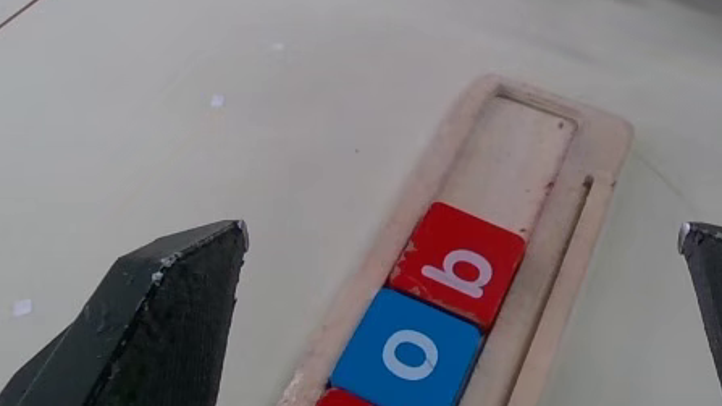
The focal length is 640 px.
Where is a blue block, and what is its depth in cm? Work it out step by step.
Position in the image: (409, 358)
Edge pixels: (355, 332), (464, 384)
Span in the image = √((464 − 355)² + (384 − 332)²) = 121 px
Actual span ≈ 3.1 cm
Depth = focal length × actual span ÷ span in the image = 640 × 3.1 ÷ 121 = 16.4 cm
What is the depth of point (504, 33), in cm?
25.8
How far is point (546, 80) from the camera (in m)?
0.243
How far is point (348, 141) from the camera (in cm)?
22.0
